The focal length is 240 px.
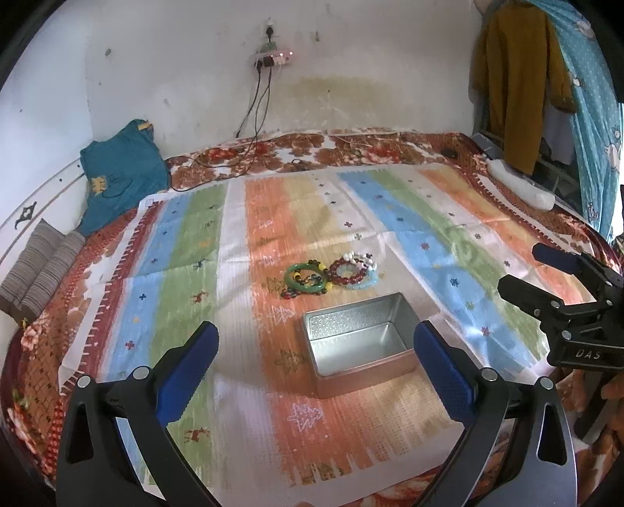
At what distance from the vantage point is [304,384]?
10.70 inches

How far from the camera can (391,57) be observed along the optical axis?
800mm

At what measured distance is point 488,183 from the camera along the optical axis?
76.8 centimetres

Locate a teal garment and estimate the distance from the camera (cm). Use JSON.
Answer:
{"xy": [121, 175], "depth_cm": 65.9}

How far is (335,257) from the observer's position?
466mm

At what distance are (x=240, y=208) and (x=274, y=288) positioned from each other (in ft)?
0.98

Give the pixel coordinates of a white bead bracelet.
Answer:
(364,261)

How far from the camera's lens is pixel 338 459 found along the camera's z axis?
0.19 meters

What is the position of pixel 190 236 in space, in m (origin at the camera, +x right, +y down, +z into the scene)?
(-0.303, -0.051, 0.521)

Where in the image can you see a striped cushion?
(42, 276)

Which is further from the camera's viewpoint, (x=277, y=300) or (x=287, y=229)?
(x=287, y=229)

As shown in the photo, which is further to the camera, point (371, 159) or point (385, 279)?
point (371, 159)

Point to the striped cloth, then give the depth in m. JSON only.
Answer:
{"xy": [429, 218], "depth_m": 0.572}

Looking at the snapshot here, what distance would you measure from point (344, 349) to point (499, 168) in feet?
3.63

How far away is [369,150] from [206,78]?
789 millimetres

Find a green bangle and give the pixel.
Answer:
(306, 277)

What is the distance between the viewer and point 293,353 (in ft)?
1.01

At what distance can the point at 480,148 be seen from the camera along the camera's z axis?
972mm

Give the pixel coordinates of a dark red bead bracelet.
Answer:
[345, 272]

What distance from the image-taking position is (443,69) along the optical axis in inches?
33.00

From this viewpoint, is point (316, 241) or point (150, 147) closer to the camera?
point (316, 241)

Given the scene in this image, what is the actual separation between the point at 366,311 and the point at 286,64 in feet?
3.38

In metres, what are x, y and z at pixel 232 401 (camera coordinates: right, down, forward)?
(-0.102, 0.176, 0.242)
